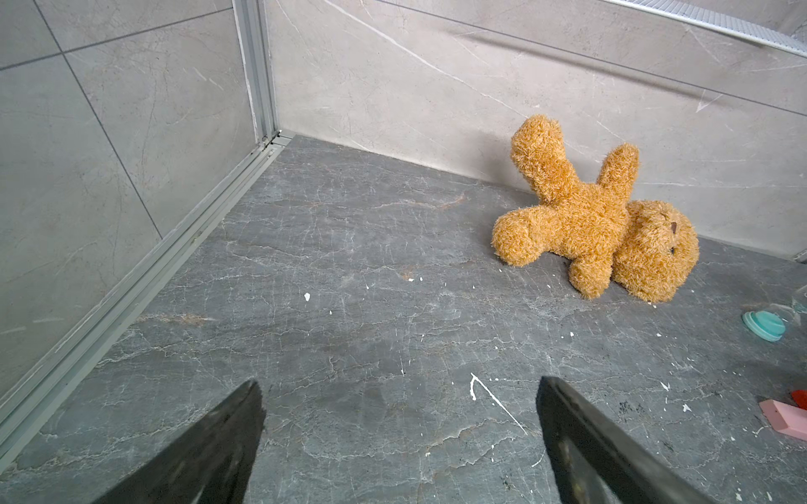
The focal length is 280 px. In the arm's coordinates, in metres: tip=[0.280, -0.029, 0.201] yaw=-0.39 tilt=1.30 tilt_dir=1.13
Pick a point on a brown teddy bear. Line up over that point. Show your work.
Brown teddy bear: pixel (657, 254)
Where the gripper would land: (361, 493)
Gap right in the image ≈ 0.361 m
Gap up in the image ≈ 0.226 m
Image right, in the arm's axes = (cos(yaw), sin(yaw)) = (cos(-0.39), sin(-0.39)) = (0.925, -0.380)
Image up, in the arm's axes = (-sin(yaw), cos(yaw)) = (0.380, 0.925)
Move = gap right · image right + gap up · image up = 0.361 · (0.925, -0.380) + 0.226 · (0.380, 0.925) = (0.420, 0.072) m
Target = tip + move = (0.280, -0.029) + (0.420, 0.072) = (0.700, 0.043) m
Length of the move = √(0.420² + 0.072²) = 0.426 m
Lined up already (within 0.02 m)? 0.426 ≥ 0.02, so no
